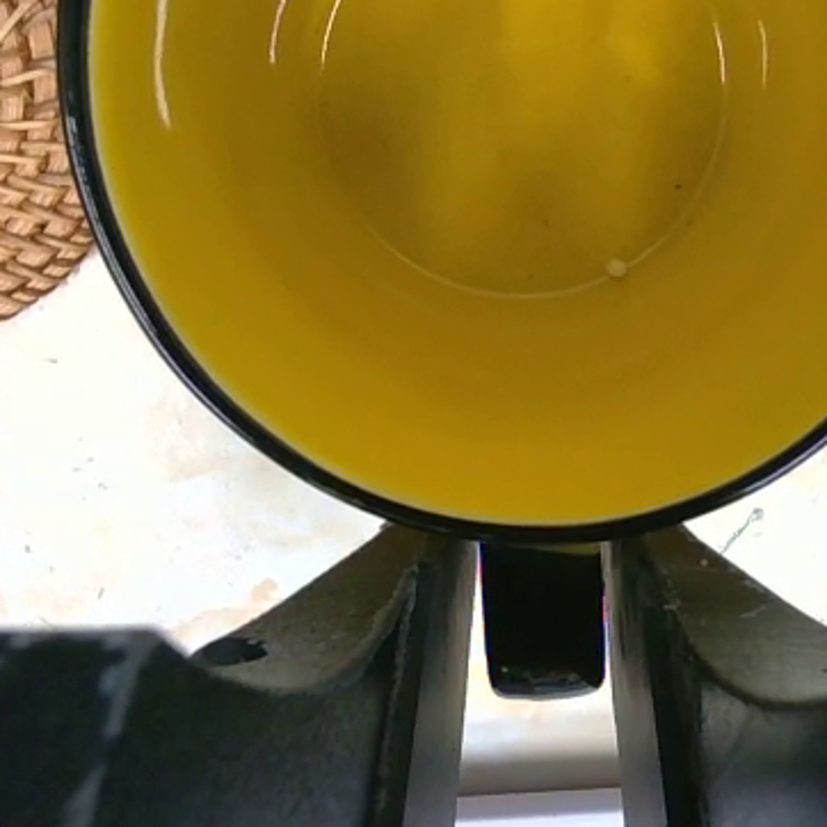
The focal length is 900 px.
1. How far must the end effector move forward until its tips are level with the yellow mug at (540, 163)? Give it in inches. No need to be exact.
2
